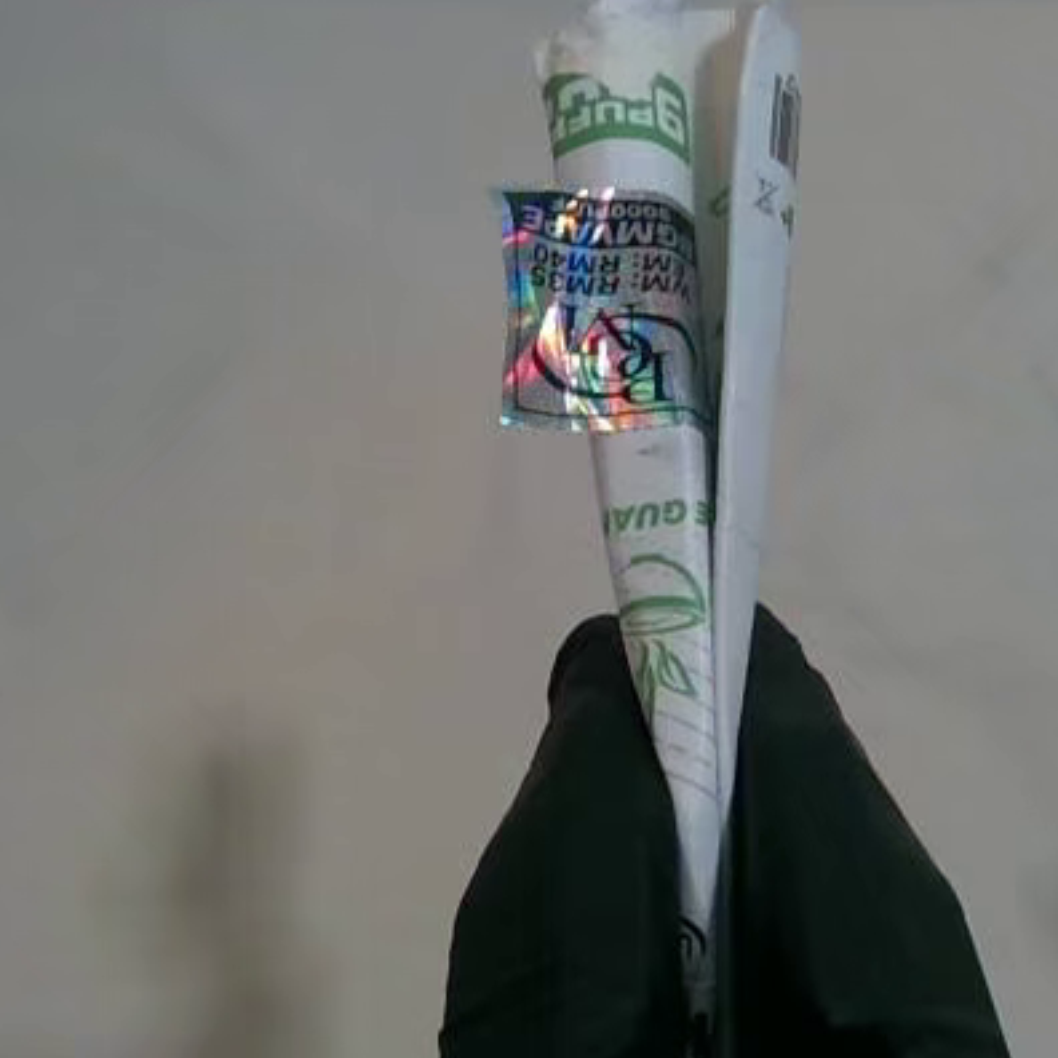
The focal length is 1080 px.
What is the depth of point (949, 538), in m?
0.41
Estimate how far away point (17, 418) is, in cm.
42.4
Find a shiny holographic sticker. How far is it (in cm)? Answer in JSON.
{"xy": [602, 279], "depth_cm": 9.0}
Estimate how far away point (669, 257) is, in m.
0.09
